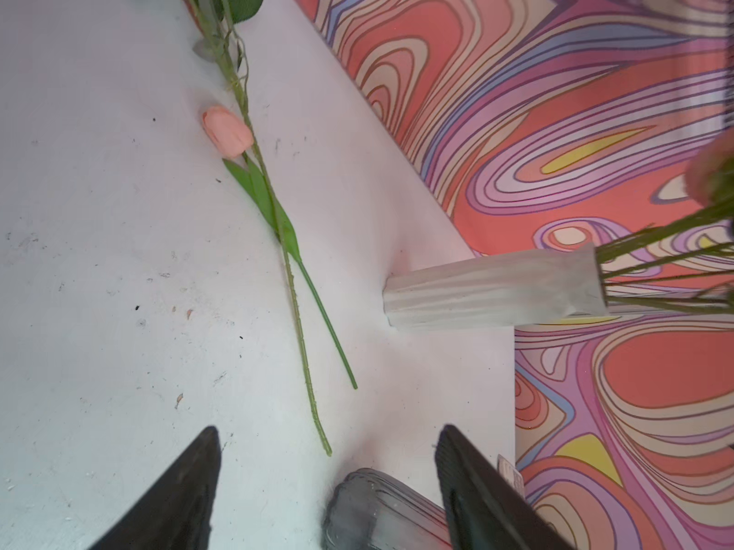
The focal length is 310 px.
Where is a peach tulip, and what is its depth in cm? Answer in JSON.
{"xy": [228, 131], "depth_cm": 28.0}
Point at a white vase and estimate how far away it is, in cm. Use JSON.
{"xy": [492, 294], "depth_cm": 34.4}
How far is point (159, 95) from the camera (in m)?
0.27
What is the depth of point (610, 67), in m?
0.42
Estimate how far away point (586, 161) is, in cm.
53.3
